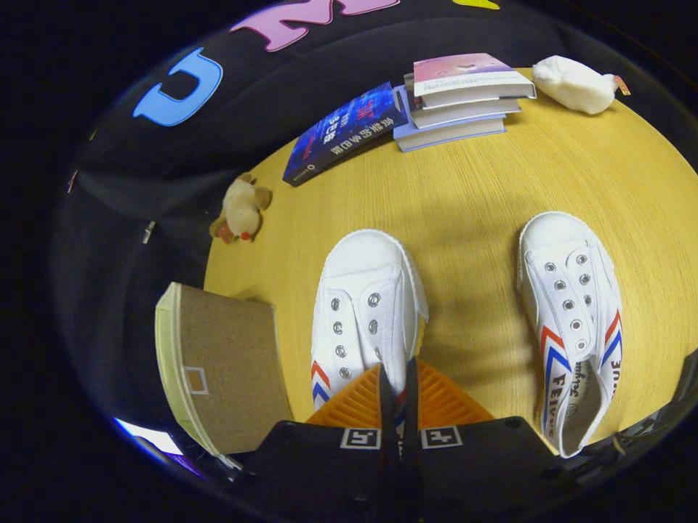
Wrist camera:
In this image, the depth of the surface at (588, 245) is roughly 11.9 cm.
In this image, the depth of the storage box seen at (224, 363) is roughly 26.2 cm.
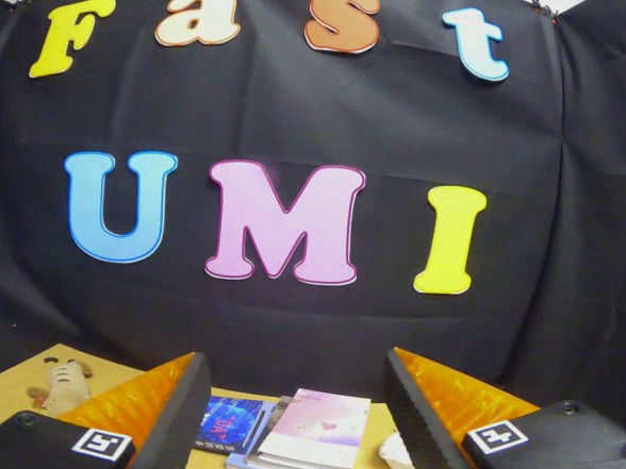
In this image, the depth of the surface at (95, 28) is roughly 76.5 cm.
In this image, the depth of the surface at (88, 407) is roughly 8.5 cm.
